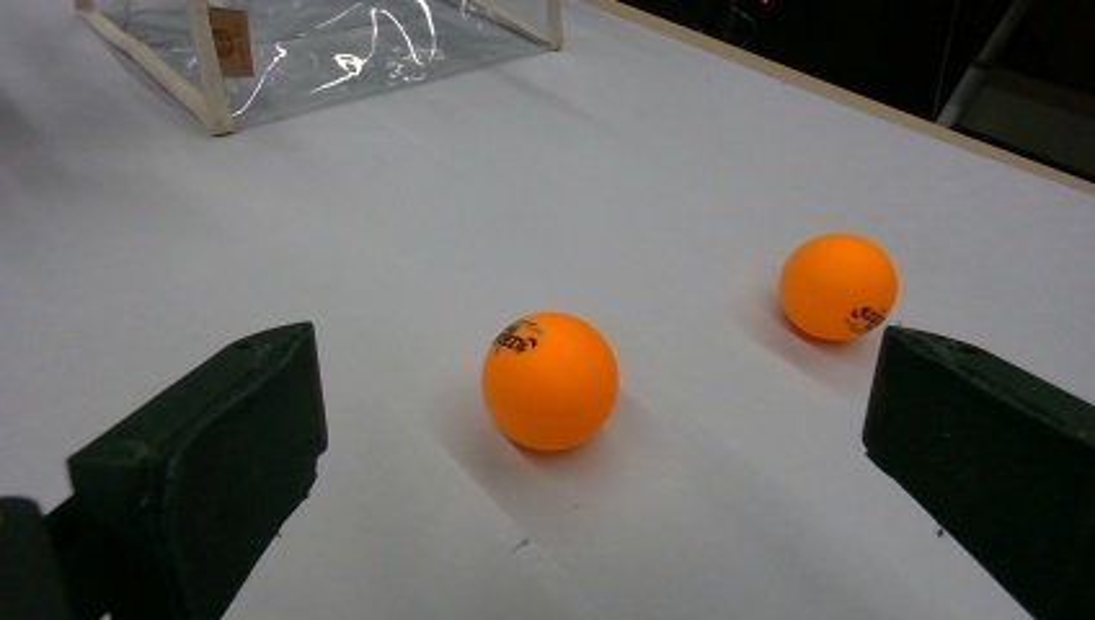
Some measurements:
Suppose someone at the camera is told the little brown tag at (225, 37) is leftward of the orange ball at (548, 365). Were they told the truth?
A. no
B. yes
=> B
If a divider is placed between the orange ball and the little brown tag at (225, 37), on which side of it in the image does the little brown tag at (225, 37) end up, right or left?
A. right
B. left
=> B
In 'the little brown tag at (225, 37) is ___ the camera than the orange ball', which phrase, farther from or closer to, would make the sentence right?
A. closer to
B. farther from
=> B
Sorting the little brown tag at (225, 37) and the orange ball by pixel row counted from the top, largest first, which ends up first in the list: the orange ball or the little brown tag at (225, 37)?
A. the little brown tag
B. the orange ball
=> B
